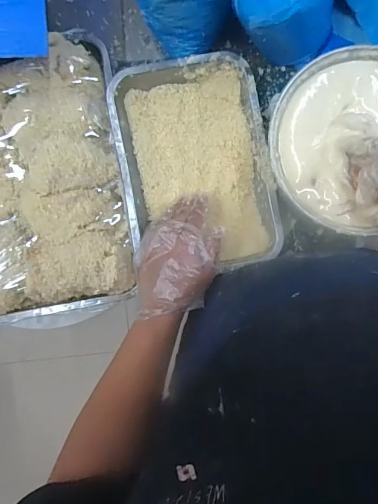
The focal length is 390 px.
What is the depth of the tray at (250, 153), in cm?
56.1
